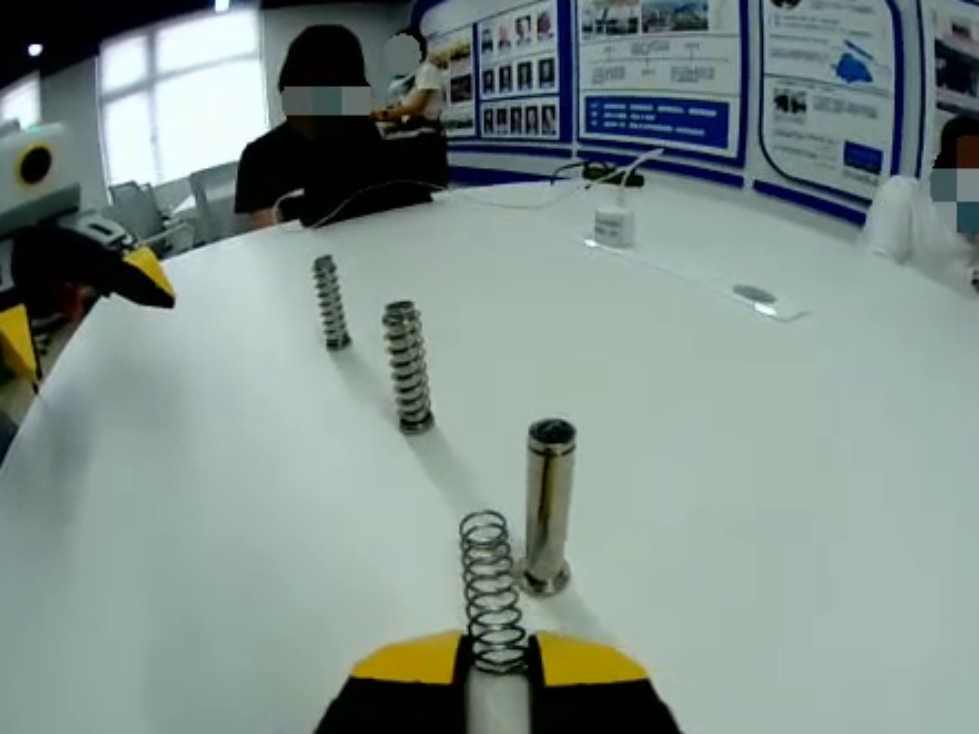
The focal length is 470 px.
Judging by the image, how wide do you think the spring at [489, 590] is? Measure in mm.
about 17 millimeters

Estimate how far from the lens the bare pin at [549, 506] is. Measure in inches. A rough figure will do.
about 5 inches

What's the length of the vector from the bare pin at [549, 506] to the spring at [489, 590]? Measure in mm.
about 38 millimeters

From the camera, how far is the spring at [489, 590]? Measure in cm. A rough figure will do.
about 13 centimeters

